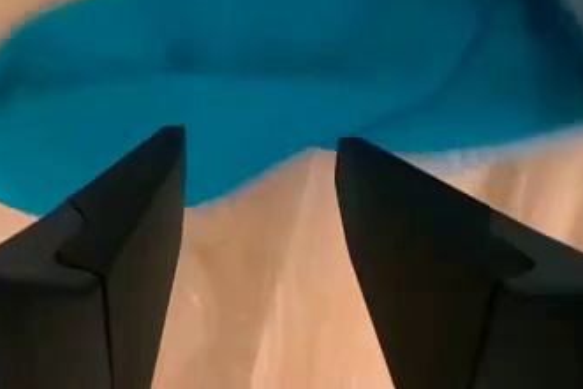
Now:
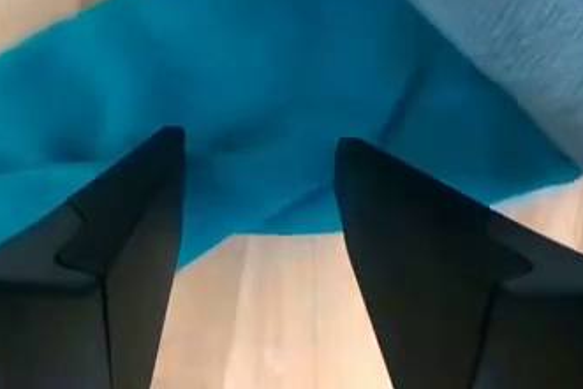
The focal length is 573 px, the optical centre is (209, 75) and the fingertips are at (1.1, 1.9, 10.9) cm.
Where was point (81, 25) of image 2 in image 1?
out of view
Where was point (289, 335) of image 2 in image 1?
[336, 254]
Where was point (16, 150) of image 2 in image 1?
[134, 57]
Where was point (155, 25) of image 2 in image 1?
out of view
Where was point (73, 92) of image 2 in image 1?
[183, 16]
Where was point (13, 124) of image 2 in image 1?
[133, 34]
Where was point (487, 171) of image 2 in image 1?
[530, 109]
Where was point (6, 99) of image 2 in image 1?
[129, 12]
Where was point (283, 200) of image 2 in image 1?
[354, 123]
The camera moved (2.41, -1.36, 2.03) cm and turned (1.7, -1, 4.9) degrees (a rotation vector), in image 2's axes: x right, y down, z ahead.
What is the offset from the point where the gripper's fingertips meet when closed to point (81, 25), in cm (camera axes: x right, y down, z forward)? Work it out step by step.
In image 1: out of view, so can't triangulate
Depth ≈ 11.6 cm
Right of the camera = (x - centre x) × depth / focal length = (81 - 209) × 11.6 / 573 = -2.6 cm
Down from the camera = (y - centre y) × depth / focal length = (25 - 75) × 11.6 / 573 = -1.0 cm
Offset = (right, down, depth) - fingertips = (-2.6, -1.0, 11.6) - (1.1, 1.9, 10.9) = (-3.7, -2.9, 0.7) cm
Between the fingers? no
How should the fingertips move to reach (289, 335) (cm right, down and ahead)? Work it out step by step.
In image 1: (336, 254)
Lens distortion: small
With the camera's turn undone = (336, 254) rotated by (-1.7, 1, -4.9) degrees = (364, 261)
Disparity in x = 364 - 289 = 75 px
Pixels from centre = 364 - 209 = 155 px
Depth = (focal length × move right - pixels from centre × move ahead) / disparity = (573 × 2.41 - 155 × 2.03) / 75 = (1380.93 - 314.65) / 75 = 1066.28 / 75 = 14.2 cm
Right of the camera = (x - centre x) × depth / focal length = (289 - 209) × 14.2 / 573 = 2.0 cm
Down from the camera = (y - centre y) × depth / focal length = (335 - 75) × 14.2 / 573 = 6.4 cm
Offset = (right, down, depth) - fingertips = (2.0, 6.4, 14.2) - (1.1, 1.9, 10.9) = (0.9, 4.5, 3.3) cm
Between the fingers? no
